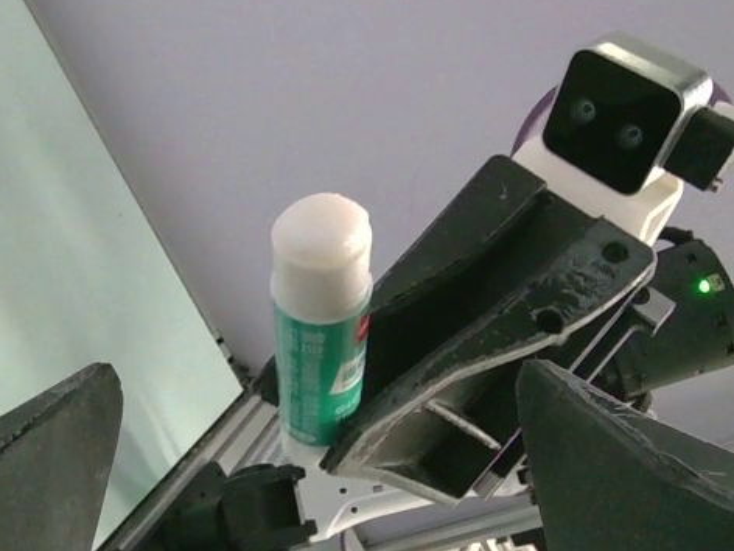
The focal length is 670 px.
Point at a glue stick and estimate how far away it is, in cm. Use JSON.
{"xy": [321, 284], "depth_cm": 11.8}
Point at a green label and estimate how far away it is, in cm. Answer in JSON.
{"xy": [321, 349], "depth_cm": 13.1}
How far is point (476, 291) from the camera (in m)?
0.216
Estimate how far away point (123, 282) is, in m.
0.730
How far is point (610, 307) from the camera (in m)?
0.204
